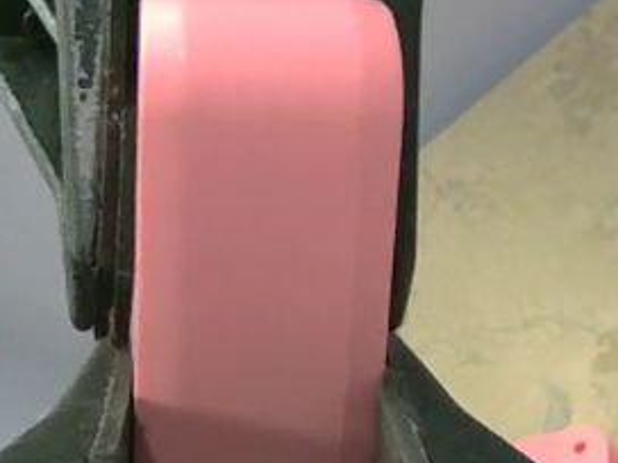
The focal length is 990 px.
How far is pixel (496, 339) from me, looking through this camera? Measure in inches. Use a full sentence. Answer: Pixel (496, 339) has a depth from the camera of 20.5 in.
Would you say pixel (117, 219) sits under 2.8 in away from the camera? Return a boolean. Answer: false
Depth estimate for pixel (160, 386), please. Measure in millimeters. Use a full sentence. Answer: The range from the camera to pixel (160, 386) is 103 mm.
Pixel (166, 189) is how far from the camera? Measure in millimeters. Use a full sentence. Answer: Pixel (166, 189) has a depth from the camera of 100 mm.
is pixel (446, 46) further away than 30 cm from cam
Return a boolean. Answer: true
